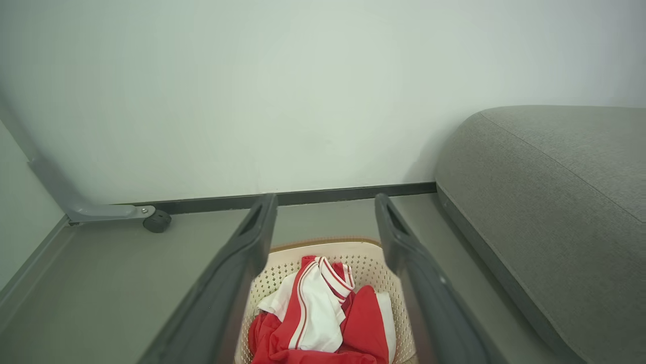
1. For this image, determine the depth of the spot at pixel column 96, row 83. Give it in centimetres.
Approx. 46.0 centimetres
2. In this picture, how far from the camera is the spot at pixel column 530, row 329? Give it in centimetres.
Approx. 50.2 centimetres
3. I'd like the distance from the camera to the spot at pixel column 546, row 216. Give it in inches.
Approx. 16.1 inches
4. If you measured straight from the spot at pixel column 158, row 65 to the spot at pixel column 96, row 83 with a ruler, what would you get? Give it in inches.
Approx. 5.2 inches
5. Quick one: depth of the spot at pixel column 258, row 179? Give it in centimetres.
Approx. 67.5 centimetres
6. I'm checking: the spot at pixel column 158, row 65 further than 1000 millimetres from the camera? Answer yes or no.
No
